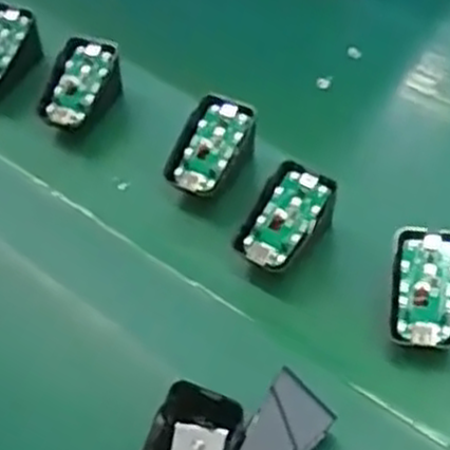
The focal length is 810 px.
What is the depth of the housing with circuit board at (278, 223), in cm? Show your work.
Edge pixels: (314, 172), (260, 269)
Actual span: about 7.0 cm
Span in the image = sqrt((314 - 260)^2 + (269 - 172)^2) = 111 px
Distance from the camera = focal length * actual span / span in the image = 810 * 7.0 / 111 = 51.1 cm
